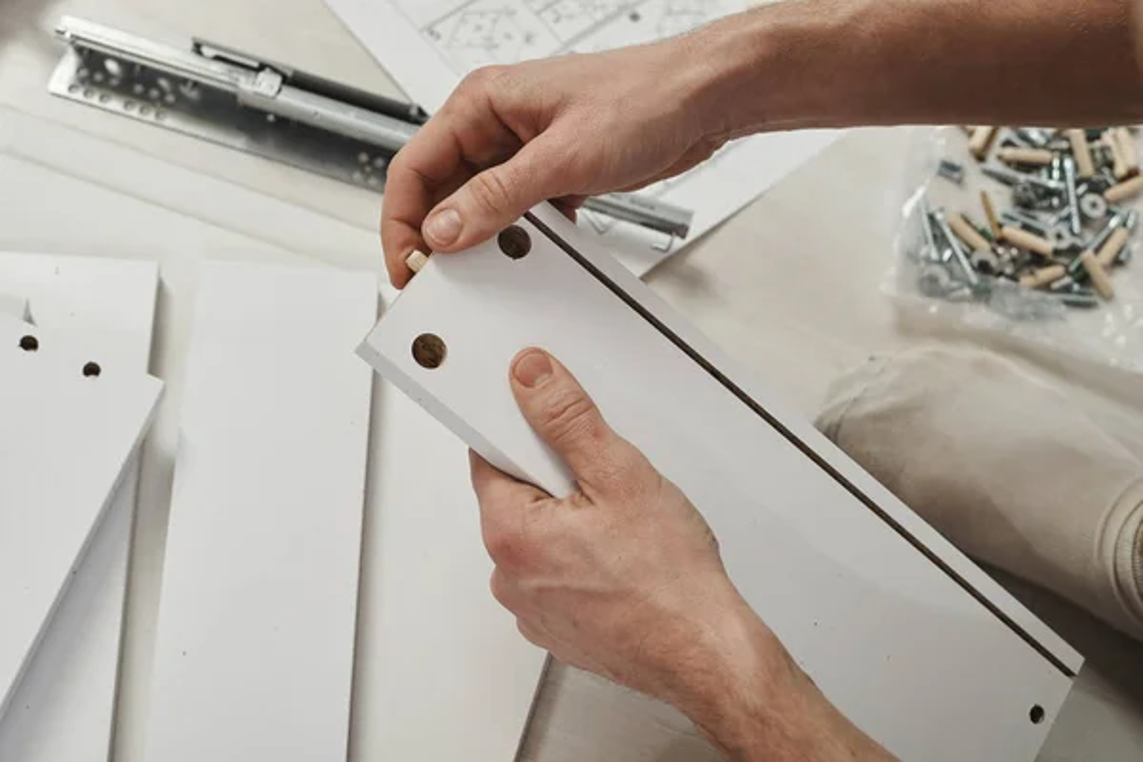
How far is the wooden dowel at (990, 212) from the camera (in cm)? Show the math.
Edge pixels: (981, 190), (999, 239)
Actual size ≈ 4.9 cm
Size in the image = √((999 - 981)² + (239 - 190)²) = 52 px
Focal length ≈ 1000 px
Depth = focal length · actual size / size in the image = 1000 · 4.9 / 52 = 94.2 cm
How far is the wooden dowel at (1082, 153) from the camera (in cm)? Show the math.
Edge pixels: (1074, 129), (1089, 177)
Actual size ≈ 4.9 cm
Size in the image = √((1089 - 1074)² + (177 - 129)²) = 50 px
Depth = focal length · actual size / size in the image = 1000 · 4.9 / 50 = 98.0 cm
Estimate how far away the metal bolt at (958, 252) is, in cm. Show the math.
Edge pixels: (934, 211), (976, 285)
Actual size ≈ 7.9 cm
Size in the image = √((976 - 934)² + (285 - 211)²) = 85 px
Depth = focal length · actual size / size in the image = 1000 · 7.9 / 85 = 92.9 cm
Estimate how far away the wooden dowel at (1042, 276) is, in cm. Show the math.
Edge pixels: (1019, 284), (1065, 268)
Actual size ≈ 4.5 cm
Size in the image = √((1065 - 1019)² + (284 - 268)²) = 49 px
Depth = focal length · actual size / size in the image = 1000 · 4.5 / 49 = 91.8 cm
